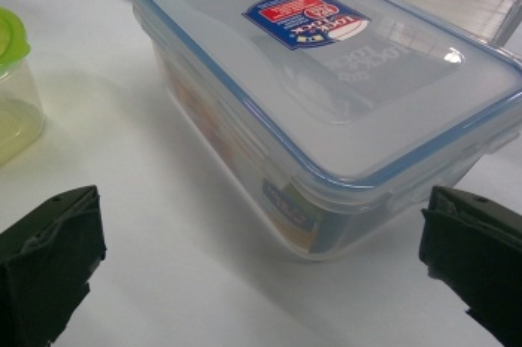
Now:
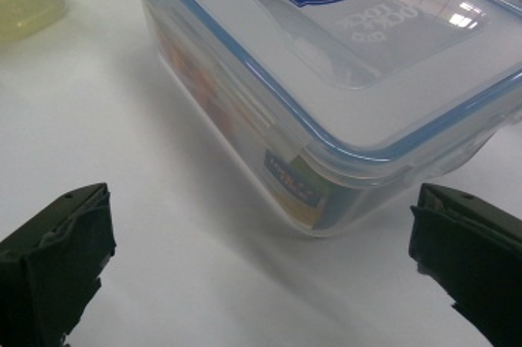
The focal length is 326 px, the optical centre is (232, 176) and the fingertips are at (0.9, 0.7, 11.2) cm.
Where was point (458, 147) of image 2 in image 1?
[436, 175]
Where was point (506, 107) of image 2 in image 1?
[480, 139]
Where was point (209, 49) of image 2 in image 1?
[211, 89]
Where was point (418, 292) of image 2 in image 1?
[411, 314]
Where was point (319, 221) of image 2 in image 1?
[315, 245]
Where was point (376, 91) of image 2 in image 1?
[358, 126]
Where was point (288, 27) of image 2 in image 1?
[283, 69]
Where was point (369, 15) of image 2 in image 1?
[354, 57]
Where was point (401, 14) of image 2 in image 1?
[384, 55]
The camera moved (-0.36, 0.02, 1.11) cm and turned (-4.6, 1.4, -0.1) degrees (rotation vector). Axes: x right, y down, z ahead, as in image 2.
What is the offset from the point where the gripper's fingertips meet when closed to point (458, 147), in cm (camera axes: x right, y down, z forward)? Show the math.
Same point in image 1: (436, 175)
Lens distortion: small
Corrected for the turn = (436, 175) rotated by (4.6, -1.4, 0.1) degrees = (426, 149)
Disparity in x = 426 - 458 = -32 px
Pixels from centre = 426 - 232 = 194 px
Depth = (focal length * move right - pixels from centre * move ahead) / disparity = (326 * (-0.36) - 194 * 1.11) / (-32) = (-117.36 - 215.34) / (-32) = -332.7 / (-32) = 10.4 cm
Right of the camera = (x - centre x) * depth / focal length = (458 - 232) * 10.4 / 326 = 7.2 cm
Down from the camera = (y - centre y) * depth / focal length = (147 - 176) * 10.4 / 326 = -0.9 cm
Offset = (right, down, depth) - fingertips = (7.2, -0.9, 10.4) - (0.9, 0.7, 11.2) = (6.3, -1.6, -0.8) cm
Is that point where the fingertips would close? no
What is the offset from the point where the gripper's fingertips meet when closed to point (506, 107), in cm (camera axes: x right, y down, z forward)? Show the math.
Same point in image 1: (480, 139)
Lens distortion: small
Corrected for the turn = (480, 139) rotated by (4.6, -1.4, 0.1) degrees = (471, 114)
Disparity in x = 471 - 506 = -35 px
Pixels from centre = 471 - 232 = 239 px
Depth = (focal length * move right - pixels from centre * move ahead) / disparity = (326 * (-0.36) - 239 * 1.11) / (-35) = (-117.36 - 265.29) / (-35) = -382.65 / (-35) = 10.9 cm
Right of the camera = (x - centre x) * depth / focal length = (506 - 232) * 10.9 / 326 = 9.2 cm
Down from the camera = (y - centre y) * depth / focal length = (107 - 176) * 10.9 / 326 = -2.3 cm
Offset = (right, down, depth) - fingertips = (9.2, -2.3, 10.9) - (0.9, 0.7, 11.2) = (8.3, -3.0, -0.3) cm
Is that point where the fingertips would close? no
